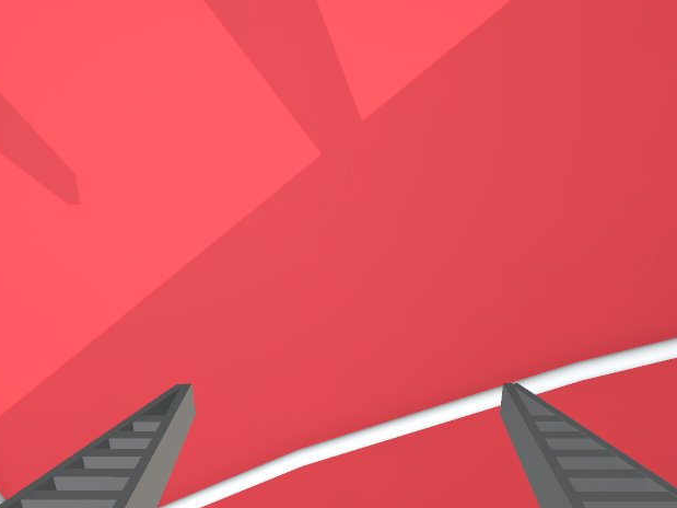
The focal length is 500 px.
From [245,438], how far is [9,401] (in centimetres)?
7.7

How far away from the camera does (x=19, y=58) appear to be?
12.5cm

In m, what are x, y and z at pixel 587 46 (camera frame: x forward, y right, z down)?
(0.118, 0.058, -0.048)

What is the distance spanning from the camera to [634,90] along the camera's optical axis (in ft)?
0.40

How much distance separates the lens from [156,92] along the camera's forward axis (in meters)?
0.13

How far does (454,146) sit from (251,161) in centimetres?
5.2

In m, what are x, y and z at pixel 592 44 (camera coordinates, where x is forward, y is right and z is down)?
(0.118, 0.059, -0.049)

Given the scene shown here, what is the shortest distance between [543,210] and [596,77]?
3.4 centimetres

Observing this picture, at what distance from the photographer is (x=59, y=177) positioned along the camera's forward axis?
0.14 meters

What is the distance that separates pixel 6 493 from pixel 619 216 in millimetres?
215

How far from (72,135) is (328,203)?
0.226ft

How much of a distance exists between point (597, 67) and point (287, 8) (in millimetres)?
74

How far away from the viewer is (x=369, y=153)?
12.9 centimetres

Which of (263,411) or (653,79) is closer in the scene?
(653,79)

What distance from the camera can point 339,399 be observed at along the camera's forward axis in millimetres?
155

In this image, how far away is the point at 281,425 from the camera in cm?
16.0

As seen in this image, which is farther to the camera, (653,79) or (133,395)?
(133,395)

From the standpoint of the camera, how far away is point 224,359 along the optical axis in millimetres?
152

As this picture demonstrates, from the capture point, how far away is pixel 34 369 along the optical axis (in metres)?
0.16

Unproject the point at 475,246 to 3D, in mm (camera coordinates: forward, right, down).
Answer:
(136, 37, -2)

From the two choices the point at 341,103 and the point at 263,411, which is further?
the point at 263,411
